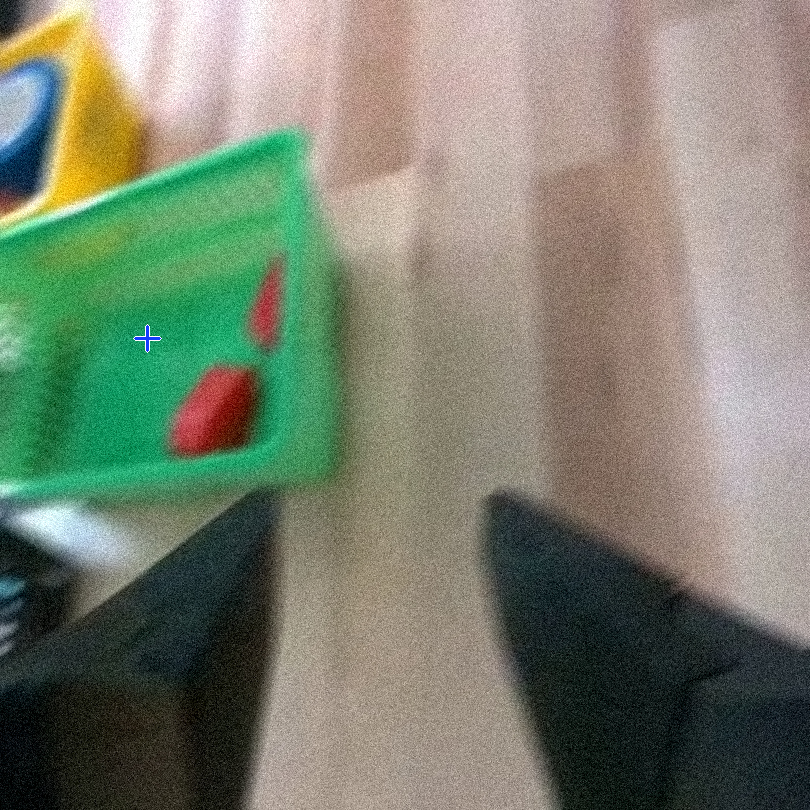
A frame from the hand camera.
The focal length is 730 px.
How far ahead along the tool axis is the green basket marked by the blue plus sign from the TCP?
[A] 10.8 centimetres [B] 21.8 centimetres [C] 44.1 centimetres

[B]

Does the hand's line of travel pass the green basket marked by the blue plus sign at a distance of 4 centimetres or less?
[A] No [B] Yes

[A]

